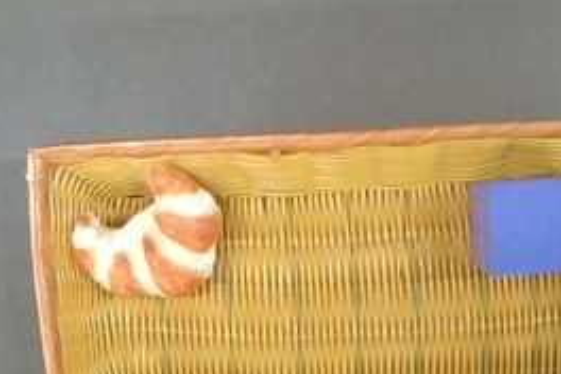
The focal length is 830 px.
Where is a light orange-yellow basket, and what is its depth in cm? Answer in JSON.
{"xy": [347, 317], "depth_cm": 60.2}
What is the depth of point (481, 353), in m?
0.603
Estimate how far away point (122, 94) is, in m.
0.594
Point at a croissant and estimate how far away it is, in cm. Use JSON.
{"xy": [164, 253], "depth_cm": 54.9}
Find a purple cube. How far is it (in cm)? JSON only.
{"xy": [528, 217], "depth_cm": 53.6}
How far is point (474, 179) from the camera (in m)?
0.587
